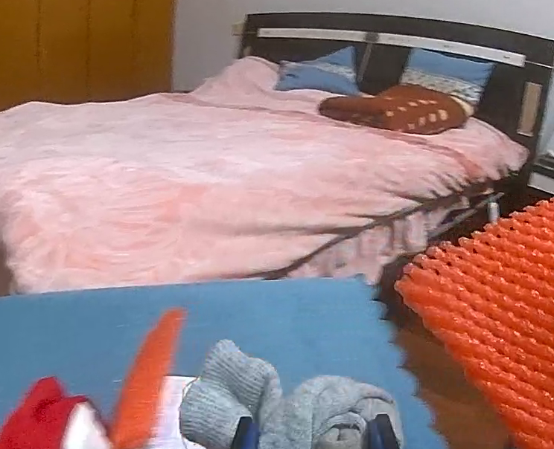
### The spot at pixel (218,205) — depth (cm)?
roughly 73.7 centimetres

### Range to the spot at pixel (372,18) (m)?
roughly 2.250 metres

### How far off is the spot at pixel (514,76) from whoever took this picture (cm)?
roughly 180.8 centimetres

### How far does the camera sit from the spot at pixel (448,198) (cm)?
roughly 127.9 centimetres

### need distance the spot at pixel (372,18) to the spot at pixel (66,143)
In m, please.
roughly 1.811 metres

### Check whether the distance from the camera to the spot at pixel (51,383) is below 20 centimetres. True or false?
false

